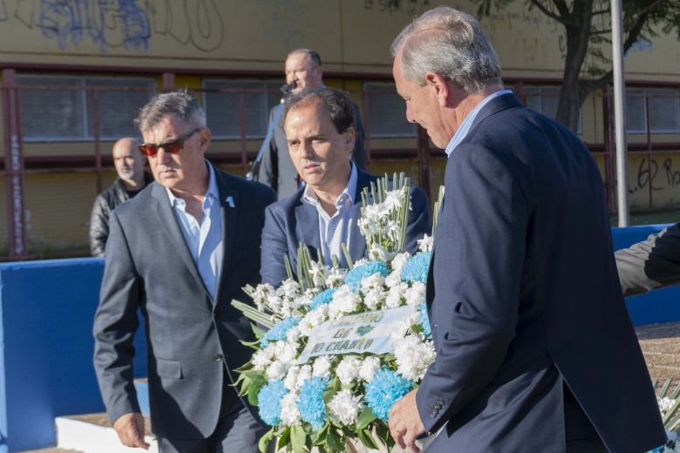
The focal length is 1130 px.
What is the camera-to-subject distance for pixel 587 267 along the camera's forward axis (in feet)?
8.67

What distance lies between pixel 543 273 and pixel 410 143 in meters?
23.3

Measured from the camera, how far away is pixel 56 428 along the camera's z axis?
816 centimetres

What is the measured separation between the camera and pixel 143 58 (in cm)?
2184

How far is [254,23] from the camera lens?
23281mm

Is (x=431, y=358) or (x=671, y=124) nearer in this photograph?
(x=431, y=358)

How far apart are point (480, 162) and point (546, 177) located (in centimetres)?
16

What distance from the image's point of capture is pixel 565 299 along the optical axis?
8.50ft

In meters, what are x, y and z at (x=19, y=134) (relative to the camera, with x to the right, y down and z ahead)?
(-5.53, -1.59, 19.45)

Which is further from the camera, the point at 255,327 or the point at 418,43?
the point at 255,327

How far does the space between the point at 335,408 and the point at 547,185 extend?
1.02 metres

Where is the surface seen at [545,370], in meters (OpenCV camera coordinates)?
(0.47, 0.33, 2.59)

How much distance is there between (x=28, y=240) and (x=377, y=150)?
8.50 m

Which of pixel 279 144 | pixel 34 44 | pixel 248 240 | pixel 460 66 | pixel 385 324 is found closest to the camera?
pixel 460 66

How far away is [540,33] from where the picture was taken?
28891mm

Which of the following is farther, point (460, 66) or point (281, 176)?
point (281, 176)

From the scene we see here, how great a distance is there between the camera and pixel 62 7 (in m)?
20.5

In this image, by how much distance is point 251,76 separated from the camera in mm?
23375

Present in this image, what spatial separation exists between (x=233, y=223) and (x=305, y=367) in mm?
1361

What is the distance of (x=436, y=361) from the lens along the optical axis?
2637 millimetres

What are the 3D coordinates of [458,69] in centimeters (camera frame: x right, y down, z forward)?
(29, -38, 272)

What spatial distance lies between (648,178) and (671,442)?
92.4 feet

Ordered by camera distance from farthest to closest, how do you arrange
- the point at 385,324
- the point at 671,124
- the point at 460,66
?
the point at 671,124 → the point at 385,324 → the point at 460,66
